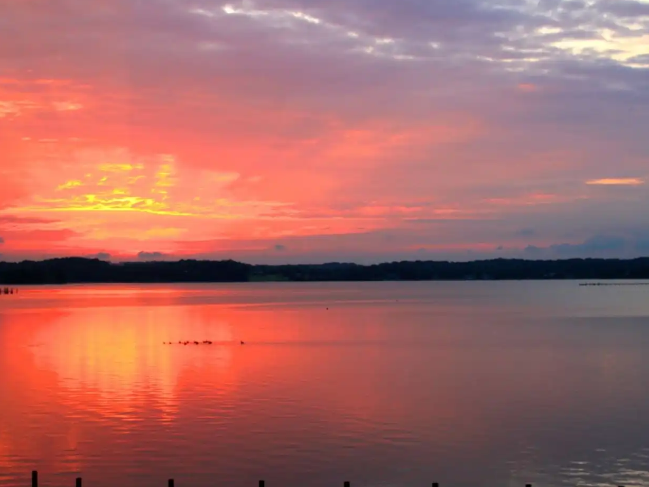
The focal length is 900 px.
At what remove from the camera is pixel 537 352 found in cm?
8063

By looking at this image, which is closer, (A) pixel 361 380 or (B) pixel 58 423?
(B) pixel 58 423

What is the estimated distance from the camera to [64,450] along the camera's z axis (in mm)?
35727

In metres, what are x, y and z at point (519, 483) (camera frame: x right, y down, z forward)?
(6.66, 8.21, 31.17)

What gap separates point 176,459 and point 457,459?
10.8m

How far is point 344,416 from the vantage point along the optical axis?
44.4 m

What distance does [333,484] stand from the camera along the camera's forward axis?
30167mm

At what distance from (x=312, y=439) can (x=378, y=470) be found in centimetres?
610

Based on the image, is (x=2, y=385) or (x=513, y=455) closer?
(x=513, y=455)

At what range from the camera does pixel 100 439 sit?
38.3m

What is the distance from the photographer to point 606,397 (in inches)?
2058

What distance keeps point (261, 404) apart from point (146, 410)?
630 cm

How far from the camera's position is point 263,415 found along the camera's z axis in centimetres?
4502

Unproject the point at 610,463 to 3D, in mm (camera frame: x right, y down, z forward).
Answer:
(10716, 8257, 34416)

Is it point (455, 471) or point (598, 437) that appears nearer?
point (455, 471)

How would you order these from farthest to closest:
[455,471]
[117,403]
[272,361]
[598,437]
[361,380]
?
[272,361], [361,380], [117,403], [598,437], [455,471]

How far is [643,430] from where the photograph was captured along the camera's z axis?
1640 inches

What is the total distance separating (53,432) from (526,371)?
37.1m

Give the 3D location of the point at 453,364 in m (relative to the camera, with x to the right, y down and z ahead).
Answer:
(10.05, 9.45, 70.82)

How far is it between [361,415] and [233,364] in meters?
26.9

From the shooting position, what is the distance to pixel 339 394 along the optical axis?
2074 inches

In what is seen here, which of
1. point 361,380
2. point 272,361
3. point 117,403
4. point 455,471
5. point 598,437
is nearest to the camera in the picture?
point 455,471

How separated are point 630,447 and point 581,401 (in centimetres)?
1298
